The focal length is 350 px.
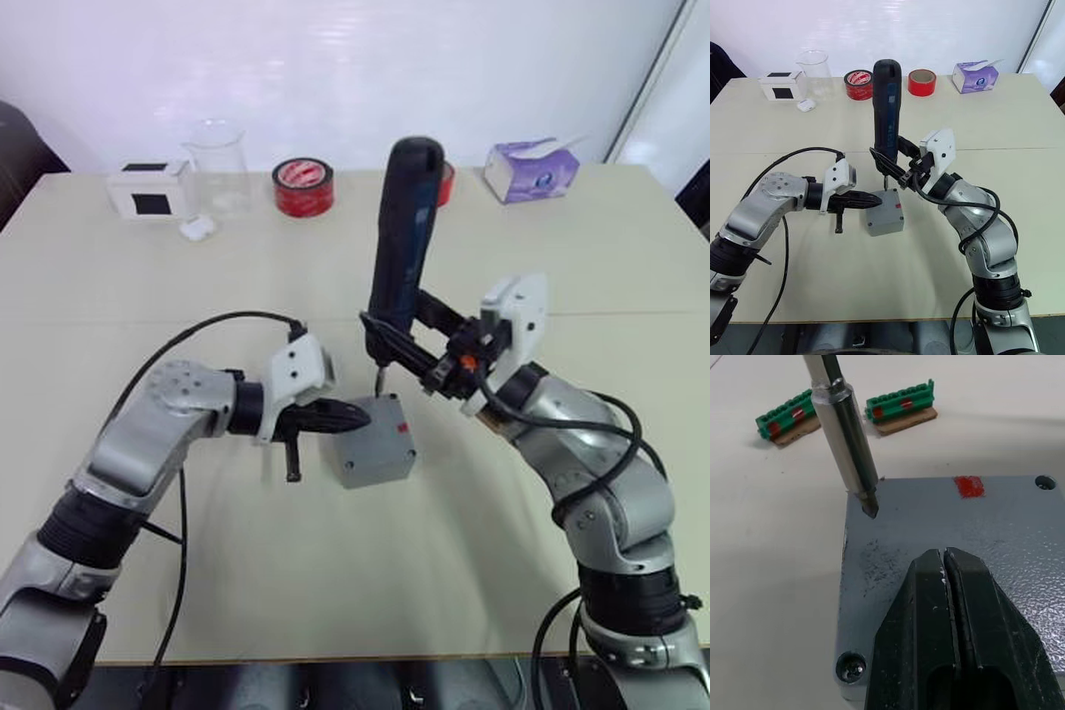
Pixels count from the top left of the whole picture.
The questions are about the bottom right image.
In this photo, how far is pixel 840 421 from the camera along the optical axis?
0.076 metres

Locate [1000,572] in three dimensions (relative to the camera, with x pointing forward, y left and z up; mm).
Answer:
(99, -33, -12)

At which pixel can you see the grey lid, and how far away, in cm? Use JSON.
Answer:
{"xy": [987, 552], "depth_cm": 10.3}

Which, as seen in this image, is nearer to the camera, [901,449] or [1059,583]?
[1059,583]

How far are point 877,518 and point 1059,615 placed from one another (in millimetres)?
60

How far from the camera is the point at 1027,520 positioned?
0.111m

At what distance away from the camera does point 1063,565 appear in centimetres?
10.0

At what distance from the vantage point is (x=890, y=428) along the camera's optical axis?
21.3 centimetres

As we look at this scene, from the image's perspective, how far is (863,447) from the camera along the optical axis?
0.089 m

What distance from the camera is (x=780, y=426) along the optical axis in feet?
0.674

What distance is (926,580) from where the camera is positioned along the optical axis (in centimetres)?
7.7

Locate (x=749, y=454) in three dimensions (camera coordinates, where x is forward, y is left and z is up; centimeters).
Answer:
(20.8, 8.2, 4.6)

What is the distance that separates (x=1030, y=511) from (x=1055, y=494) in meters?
0.013

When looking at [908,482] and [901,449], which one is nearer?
[908,482]

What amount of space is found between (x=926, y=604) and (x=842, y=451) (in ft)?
0.142

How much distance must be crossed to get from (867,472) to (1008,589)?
2.04 inches

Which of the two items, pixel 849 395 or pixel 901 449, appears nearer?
pixel 849 395

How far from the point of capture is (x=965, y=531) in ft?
0.353
